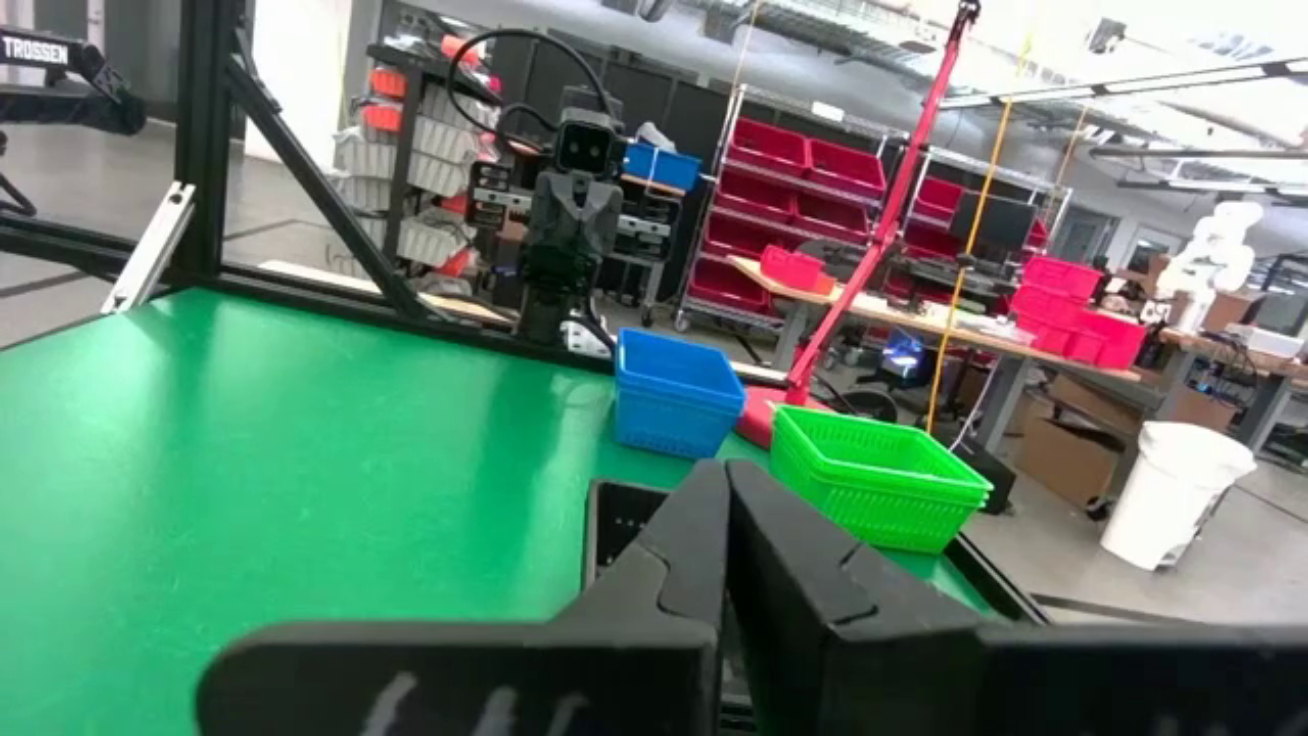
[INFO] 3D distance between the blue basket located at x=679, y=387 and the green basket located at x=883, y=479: 7 in
